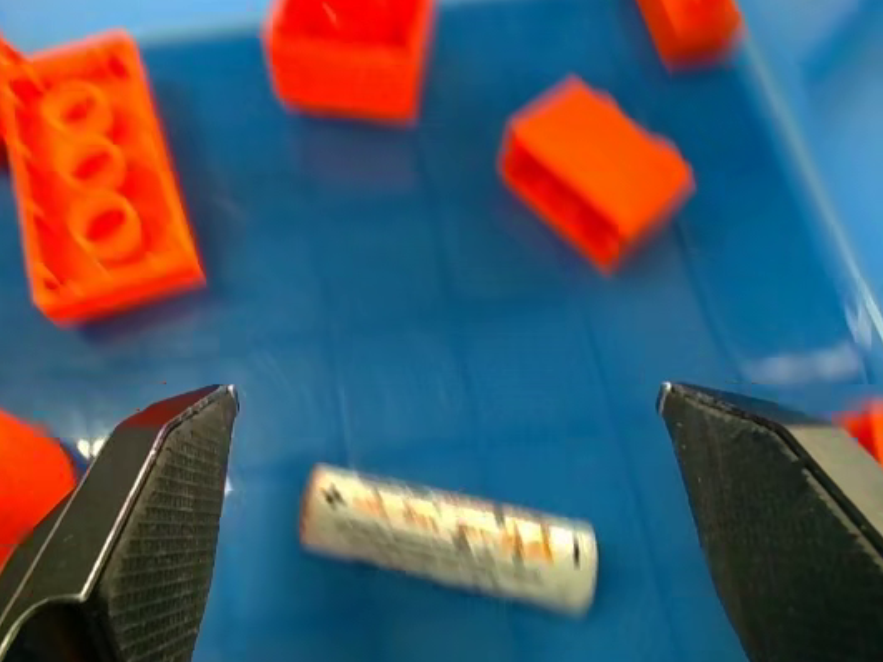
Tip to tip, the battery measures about 0.05 meters.
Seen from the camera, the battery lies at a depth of 0.11 meters.
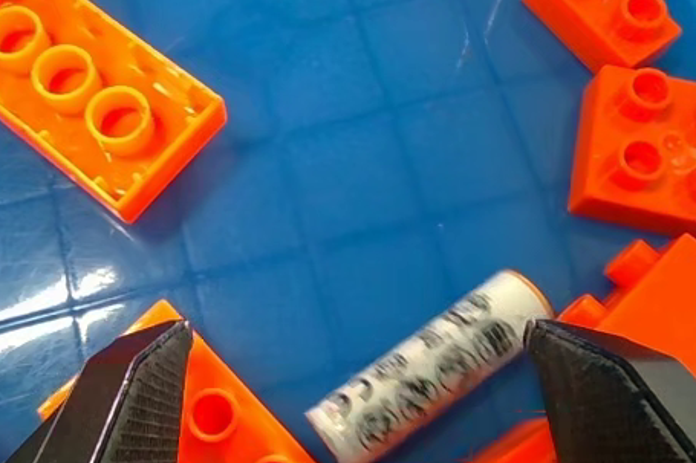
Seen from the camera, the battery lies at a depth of 0.11 meters.
